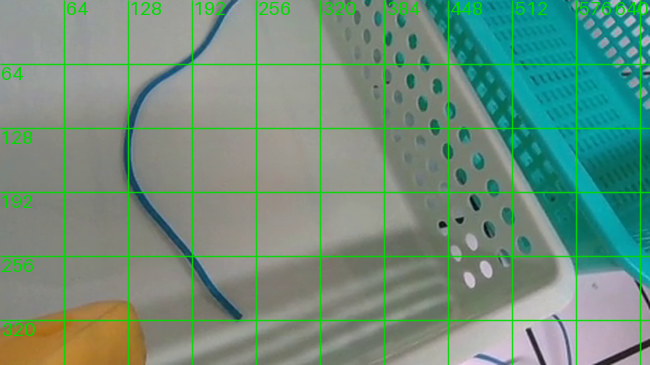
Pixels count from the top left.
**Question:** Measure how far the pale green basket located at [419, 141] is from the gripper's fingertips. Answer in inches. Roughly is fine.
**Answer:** 8 inches

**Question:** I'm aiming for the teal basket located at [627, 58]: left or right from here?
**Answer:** right

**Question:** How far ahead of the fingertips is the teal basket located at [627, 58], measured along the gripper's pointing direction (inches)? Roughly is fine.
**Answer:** 14 inches

